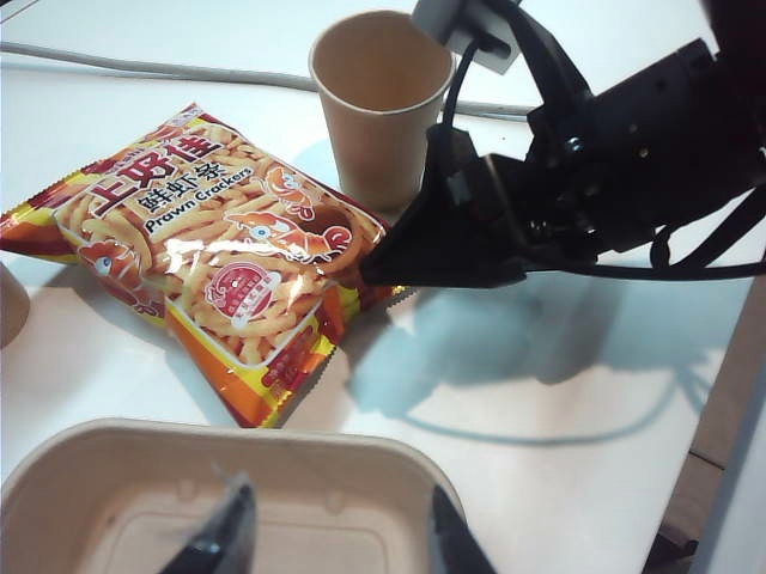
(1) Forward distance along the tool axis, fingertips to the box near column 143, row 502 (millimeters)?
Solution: 111 millimeters
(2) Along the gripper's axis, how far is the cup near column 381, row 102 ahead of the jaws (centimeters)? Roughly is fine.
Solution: 27 centimeters
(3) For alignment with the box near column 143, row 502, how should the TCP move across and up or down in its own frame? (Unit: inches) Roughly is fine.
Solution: left by 4 inches, down by 5 inches
